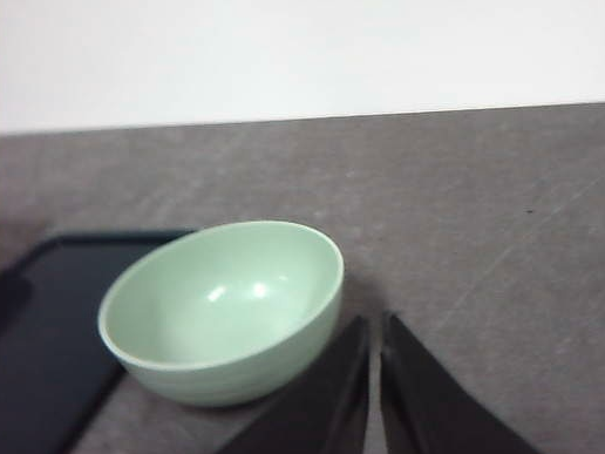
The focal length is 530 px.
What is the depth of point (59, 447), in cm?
27.3
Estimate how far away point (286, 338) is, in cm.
25.8
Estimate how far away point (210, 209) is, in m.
0.517
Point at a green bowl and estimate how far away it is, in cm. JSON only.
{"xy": [222, 309], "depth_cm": 36.6}
